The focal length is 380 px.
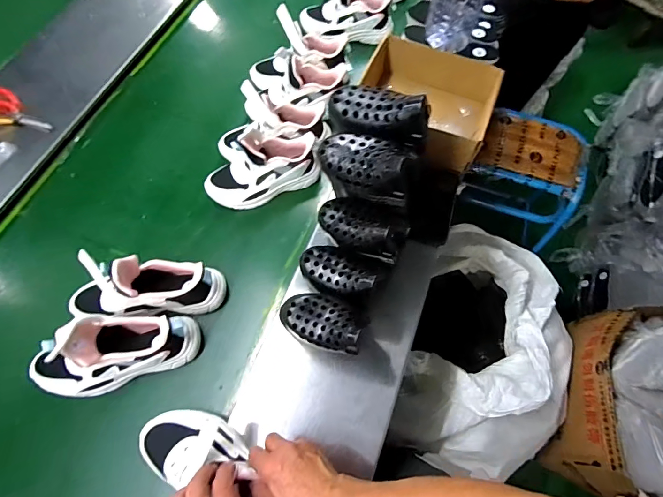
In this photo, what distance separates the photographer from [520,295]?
1020 mm

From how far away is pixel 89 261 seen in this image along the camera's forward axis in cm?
55.5

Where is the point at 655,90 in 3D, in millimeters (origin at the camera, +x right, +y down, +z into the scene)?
(1265, -615, 1406)

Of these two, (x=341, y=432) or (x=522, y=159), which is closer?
(x=341, y=432)

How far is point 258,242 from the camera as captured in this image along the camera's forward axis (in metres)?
0.744

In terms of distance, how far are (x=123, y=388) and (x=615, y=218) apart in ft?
5.289

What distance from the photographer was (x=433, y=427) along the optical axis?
847 mm

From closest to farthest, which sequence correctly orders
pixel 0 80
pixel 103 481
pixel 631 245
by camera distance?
1. pixel 103 481
2. pixel 0 80
3. pixel 631 245

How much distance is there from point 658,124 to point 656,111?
6.2cm

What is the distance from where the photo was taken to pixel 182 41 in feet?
3.370

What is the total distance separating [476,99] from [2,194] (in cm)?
99.2

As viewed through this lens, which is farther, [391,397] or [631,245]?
[631,245]

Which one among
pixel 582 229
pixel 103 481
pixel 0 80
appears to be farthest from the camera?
pixel 582 229

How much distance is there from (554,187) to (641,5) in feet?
5.373

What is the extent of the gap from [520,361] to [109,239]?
95.9 cm

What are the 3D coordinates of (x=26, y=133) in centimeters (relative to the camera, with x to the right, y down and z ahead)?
(-62.0, -23.4, 79.8)

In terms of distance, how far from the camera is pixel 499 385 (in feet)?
2.874

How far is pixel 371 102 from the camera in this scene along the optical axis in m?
0.561

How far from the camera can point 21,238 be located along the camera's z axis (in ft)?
2.415

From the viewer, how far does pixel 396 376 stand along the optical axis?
62.7cm

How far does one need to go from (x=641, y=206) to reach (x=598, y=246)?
21.4cm

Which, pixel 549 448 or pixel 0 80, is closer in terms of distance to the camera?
pixel 0 80

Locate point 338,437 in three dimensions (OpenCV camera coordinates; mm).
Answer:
(12, 294, 585)
